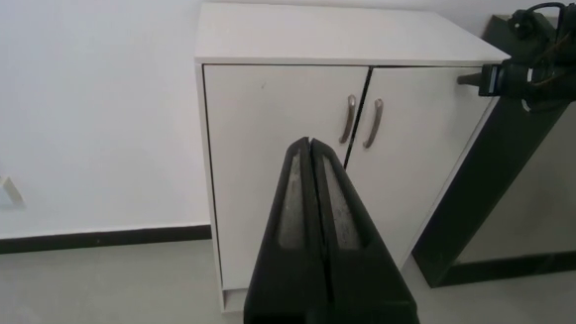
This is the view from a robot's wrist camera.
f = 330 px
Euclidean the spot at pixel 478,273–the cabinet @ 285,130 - 75.2 centimeters
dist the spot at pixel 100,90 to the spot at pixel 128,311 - 50.4 centimeters
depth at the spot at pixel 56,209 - 75.0 centimeters
